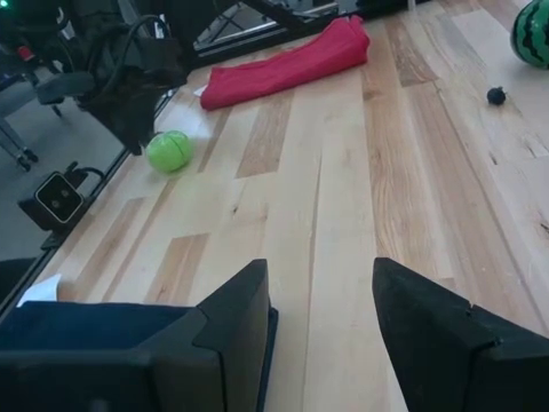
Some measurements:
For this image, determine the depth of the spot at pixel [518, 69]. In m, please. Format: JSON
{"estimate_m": 0.360}
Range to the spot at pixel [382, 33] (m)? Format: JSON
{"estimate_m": 0.551}
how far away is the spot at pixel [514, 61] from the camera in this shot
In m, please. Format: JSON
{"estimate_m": 0.373}
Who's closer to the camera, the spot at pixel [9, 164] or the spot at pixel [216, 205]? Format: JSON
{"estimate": "spot at pixel [216, 205]"}
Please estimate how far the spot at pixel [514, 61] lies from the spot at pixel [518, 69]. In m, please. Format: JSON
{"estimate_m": 0.019}
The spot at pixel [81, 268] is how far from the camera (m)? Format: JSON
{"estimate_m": 0.345}
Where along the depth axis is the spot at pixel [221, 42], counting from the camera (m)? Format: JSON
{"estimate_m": 0.733}
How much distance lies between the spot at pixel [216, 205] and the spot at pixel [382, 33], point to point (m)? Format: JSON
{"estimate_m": 0.391}
